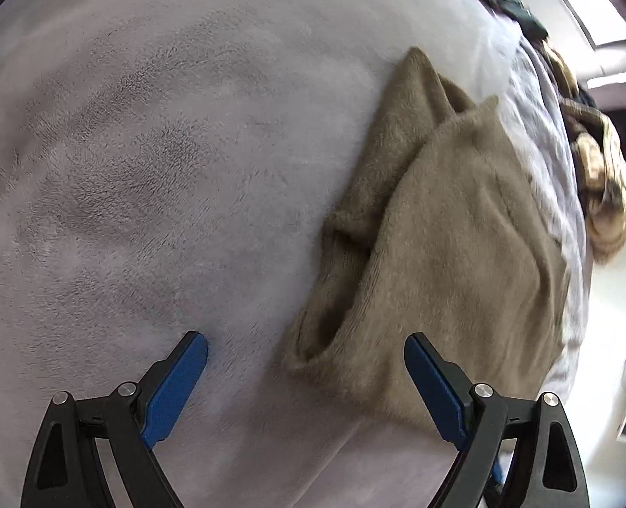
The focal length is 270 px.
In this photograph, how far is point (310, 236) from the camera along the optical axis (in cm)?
12.9

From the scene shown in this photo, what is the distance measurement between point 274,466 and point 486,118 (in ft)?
1.020

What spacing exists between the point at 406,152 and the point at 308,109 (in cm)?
6.3

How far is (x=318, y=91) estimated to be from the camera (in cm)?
12.7

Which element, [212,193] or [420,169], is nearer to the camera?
[212,193]

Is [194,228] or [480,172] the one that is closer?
[194,228]

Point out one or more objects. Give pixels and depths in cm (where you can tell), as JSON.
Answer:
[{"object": "tan fleece garment", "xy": [453, 243]}, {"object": "pale lilac-grey blanket", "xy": [151, 161], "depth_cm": 9.3}]

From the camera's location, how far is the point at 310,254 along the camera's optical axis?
0.129 meters

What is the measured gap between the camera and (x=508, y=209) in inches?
7.18

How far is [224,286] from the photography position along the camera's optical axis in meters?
0.111

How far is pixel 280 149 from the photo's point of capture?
120 mm

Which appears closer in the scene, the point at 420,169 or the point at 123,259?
the point at 123,259

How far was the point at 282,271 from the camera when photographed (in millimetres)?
123

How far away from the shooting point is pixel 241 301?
0.115 metres

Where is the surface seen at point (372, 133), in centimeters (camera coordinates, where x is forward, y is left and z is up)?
(14.4, -3.5, 7.1)

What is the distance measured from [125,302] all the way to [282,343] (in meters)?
0.076

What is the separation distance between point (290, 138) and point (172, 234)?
72mm

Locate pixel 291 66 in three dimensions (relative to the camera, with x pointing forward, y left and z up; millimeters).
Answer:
(119, 11, 104)
